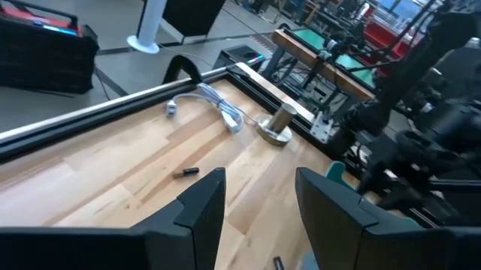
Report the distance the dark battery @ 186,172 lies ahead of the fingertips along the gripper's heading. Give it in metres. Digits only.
0.243
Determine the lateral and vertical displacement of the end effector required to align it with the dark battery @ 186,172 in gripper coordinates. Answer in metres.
left 0.098, then down 0.126
